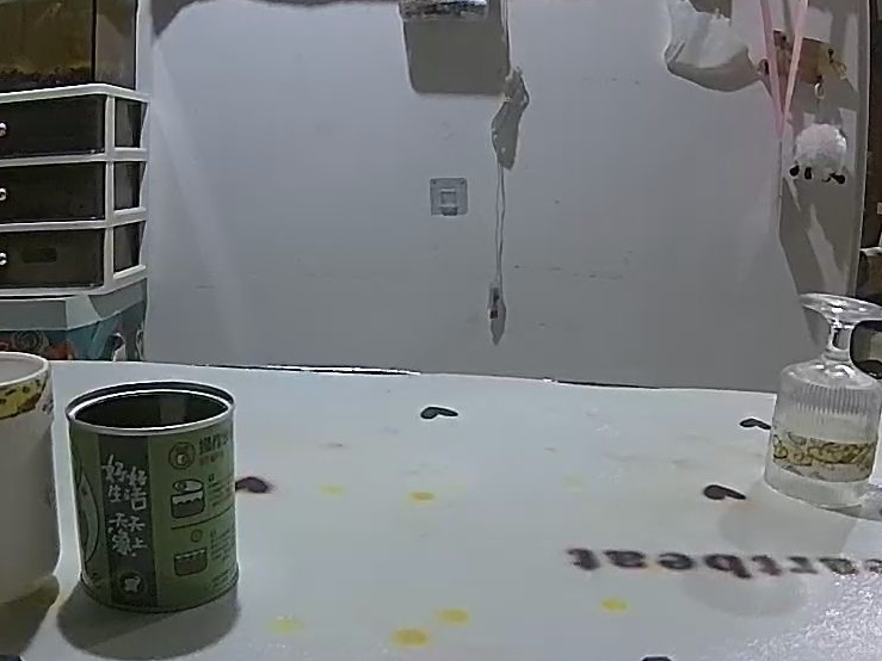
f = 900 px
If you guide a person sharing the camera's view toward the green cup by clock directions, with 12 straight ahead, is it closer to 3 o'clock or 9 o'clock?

9 o'clock

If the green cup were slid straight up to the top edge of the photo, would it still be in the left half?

yes

